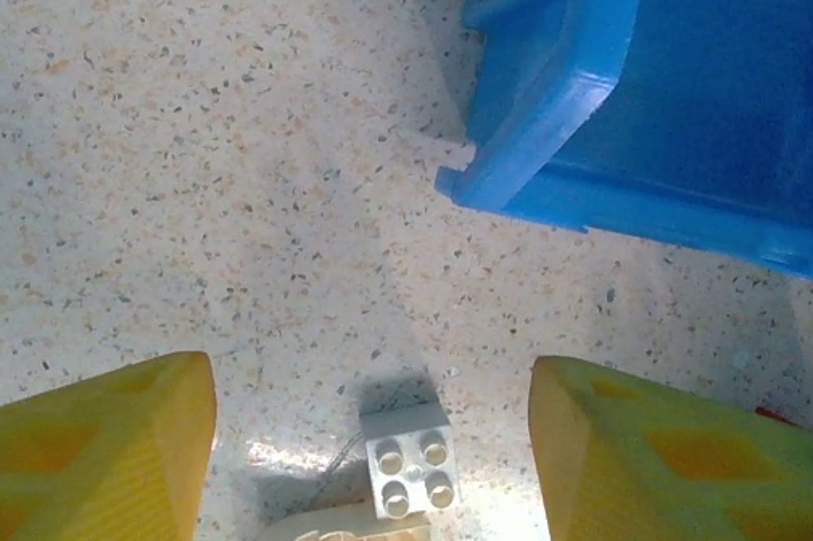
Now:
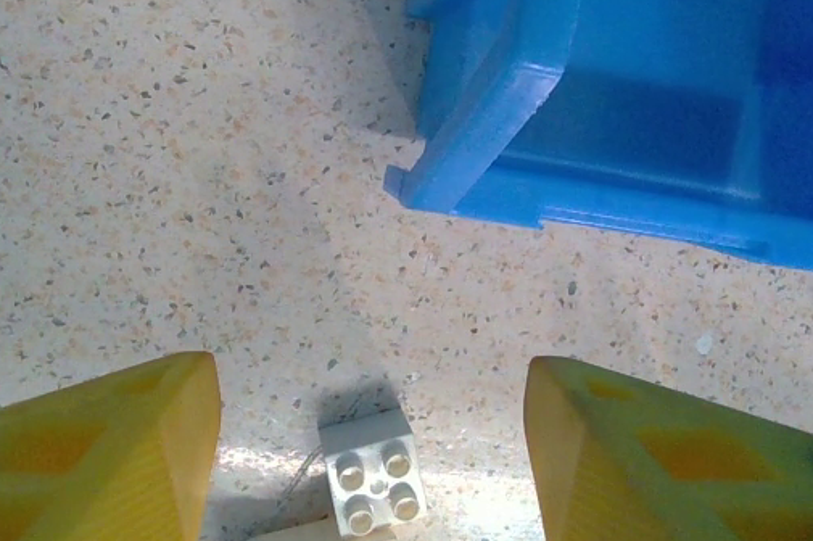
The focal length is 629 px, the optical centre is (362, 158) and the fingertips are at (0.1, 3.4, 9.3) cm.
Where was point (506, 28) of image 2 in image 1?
[563, 40]
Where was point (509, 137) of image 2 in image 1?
[560, 143]
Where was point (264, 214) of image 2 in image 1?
[319, 208]
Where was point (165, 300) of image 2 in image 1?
[222, 284]
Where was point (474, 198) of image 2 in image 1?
[521, 202]
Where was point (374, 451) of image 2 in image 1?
[413, 439]
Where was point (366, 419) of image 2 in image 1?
[405, 409]
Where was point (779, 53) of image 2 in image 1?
out of view
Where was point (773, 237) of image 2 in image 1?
out of view
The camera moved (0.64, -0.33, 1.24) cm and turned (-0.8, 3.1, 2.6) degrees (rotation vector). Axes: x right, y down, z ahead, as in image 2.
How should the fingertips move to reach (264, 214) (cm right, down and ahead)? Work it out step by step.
Same point in image 1: (319, 208)
Lens distortion: small
Without the rotation = (319, 208) rotated by (0.8, -3.1, -2.6) degrees = (287, 202)
Shift in x = 287 - 264 = 23 px
Pixels from centre = 287 - 362 = -75 px
Depth = (focal length × move right - pixels from centre × move ahead) / shift = (629 × 0.64 - (-75) × 1.24) / 23 = (402.56 - (-93)) / 23 = 495.56 / 23 = 21.5 cm
Right of the camera = (x - centre x) × depth / focal length = (264 - 362) × 21.5 / 629 = -3.3 cm
Down from the camera = (y - centre y) × depth / focal length = (214 - 158) × 21.5 / 629 = 1.9 cm
From the fingertips = (right, down, depth) - fingertips = (-3.3, 1.9, 21.5) - (0.1, 3.4, 9.3) = (-3.4, -1.5, 12.2) cm
Between the fingers? no
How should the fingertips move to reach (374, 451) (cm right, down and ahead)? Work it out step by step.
Same point in image 1: (413, 439)
Lens distortion: small
Without the rotation = (413, 439) rotated by (0.8, -3.1, -2.6) degrees = (391, 426)
Shift in y = 426 - 451 = -25 px
Pixels from centre = 426 - 158 = 268 px
Depth = (focal length × move down - pixels from centre × move ahead) / shift = (629 × (-0.33) - 268 × 1.24) / (-25) = (-207.57 - 332.32) / (-25) = -539.89 / (-25) = 21.6 cm
Right of the camera = (x - centre x) × depth / focal length = (374 - 362) × 21.6 / 629 = 0.4 cm
Down from the camera = (y - centre y) × depth / focal length = (451 - 158) × 21.6 / 629 = 10.1 cm
From the fingertips = (right, down, depth) - fingertips = (0.4, 10.1, 21.6) - (0.1, 3.4, 9.3) = (0.3, 6.7, 12.3) cm
Between the fingers? no
